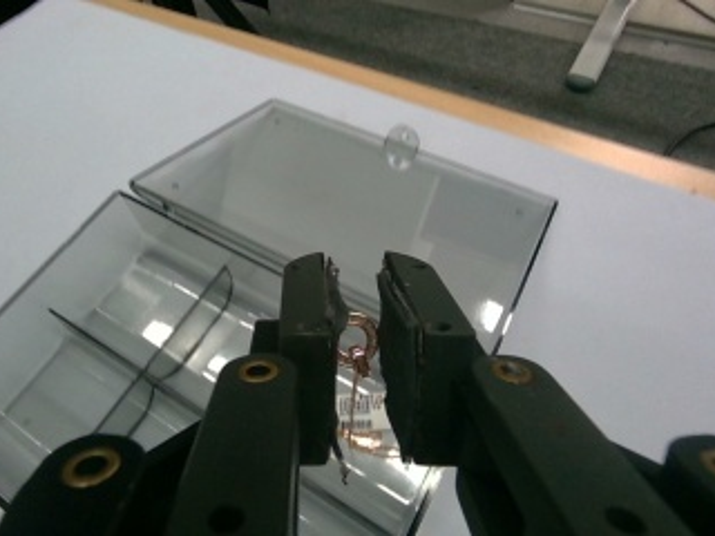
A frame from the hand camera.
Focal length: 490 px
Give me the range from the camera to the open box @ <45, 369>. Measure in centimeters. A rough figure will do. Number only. 22
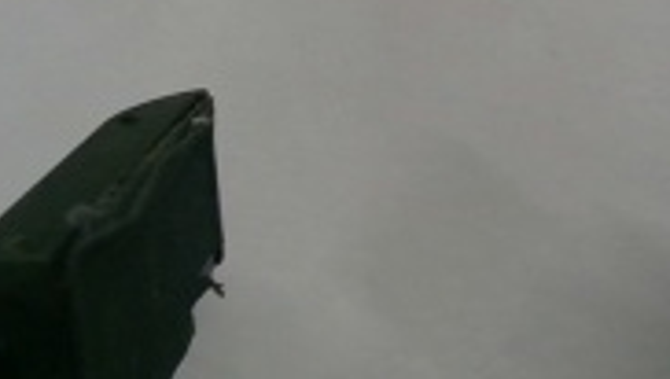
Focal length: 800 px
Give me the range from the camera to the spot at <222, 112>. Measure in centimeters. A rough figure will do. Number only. 15
